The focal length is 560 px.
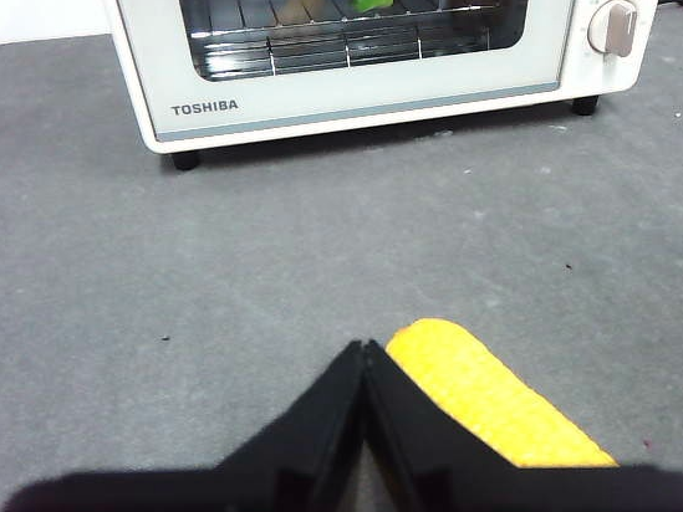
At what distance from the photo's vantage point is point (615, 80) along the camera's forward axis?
0.414 m

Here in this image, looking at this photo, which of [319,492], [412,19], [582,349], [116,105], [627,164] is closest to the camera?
[319,492]

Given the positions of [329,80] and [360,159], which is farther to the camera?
[360,159]

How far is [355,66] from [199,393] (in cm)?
23.4

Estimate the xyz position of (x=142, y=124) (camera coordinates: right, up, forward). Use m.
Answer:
(-0.128, 0.084, 0.368)

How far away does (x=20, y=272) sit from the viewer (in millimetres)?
333

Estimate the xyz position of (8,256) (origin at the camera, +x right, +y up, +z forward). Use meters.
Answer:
(-0.198, 0.000, 0.345)

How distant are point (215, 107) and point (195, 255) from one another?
10.3cm

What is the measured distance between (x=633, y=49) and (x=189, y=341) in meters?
0.361

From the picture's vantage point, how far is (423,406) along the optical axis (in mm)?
96

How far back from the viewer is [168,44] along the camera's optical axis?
0.339 metres

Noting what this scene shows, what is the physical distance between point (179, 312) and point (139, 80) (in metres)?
0.151

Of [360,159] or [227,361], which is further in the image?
[360,159]

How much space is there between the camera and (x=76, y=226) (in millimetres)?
367

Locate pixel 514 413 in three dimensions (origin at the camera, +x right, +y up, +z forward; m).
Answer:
(0.056, -0.051, 0.182)

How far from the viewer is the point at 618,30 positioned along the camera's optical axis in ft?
1.243

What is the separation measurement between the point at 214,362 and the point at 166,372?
0.022m

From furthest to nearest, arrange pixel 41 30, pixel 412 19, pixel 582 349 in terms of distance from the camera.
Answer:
pixel 41 30, pixel 412 19, pixel 582 349

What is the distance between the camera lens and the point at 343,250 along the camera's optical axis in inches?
13.15

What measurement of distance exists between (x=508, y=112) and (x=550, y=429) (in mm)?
347

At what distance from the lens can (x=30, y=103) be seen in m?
0.523

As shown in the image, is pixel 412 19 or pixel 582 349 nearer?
pixel 582 349

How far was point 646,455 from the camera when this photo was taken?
0.224 m
